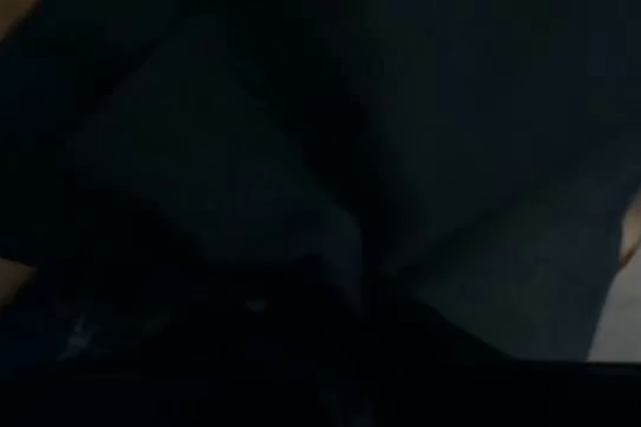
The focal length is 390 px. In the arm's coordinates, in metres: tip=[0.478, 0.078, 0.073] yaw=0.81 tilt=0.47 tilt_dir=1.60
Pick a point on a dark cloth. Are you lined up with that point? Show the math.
Dark cloth: at (351, 164)
Going straight down, the gripper lands at: (291, 262)
Offset right in the picture ≈ 0.026 m
Offset up in the picture ≈ 0.040 m
Picture right, in the arm's axes = (cos(yaw), sin(yaw)) = (cos(0.81), sin(0.81)) = (0.689, 0.724)
Picture up, in the arm's axes = (-sin(yaw), cos(yaw)) = (-0.724, 0.689)
Move = offset right · picture right + offset up · picture up = 0.026 · (0.689, 0.724) + 0.040 · (-0.724, 0.689) = (-0.011, 0.046) m
Target = tip + move = (0.478, 0.078) + (-0.011, 0.046) = (0.467, 0.124) m
Length of the move = √((-0.011)² + 0.046²) = 0.047 m
Lined up (within 0.02 m)? 0.047 ≥ 0.02, so no
